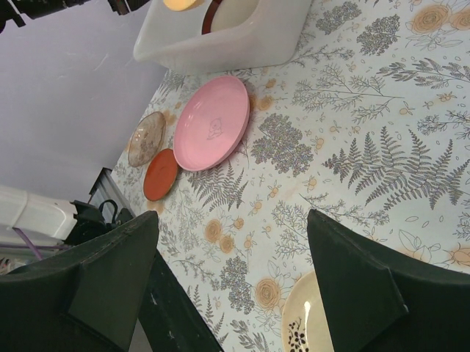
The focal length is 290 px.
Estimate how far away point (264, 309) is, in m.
0.386
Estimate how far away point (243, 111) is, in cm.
52.6
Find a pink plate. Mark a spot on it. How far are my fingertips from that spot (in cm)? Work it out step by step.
Where the fingertips would meet: pixel (232, 216), depth ≈ 14.9 cm
Pink plate: pixel (211, 127), depth ≈ 57.6 cm
Ahead = object depth − fingertip depth = 57.6 − 14.9 = 42.7 cm
Right of the fingertips ≈ -4.7 cm
Down from the fingertips ≈ -12.1 cm
Distance = √(ahead² + right² + down²) = √(42.7² + (-4.7)² + (-12.1)²) = 44.6 cm
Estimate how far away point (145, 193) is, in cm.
64.1
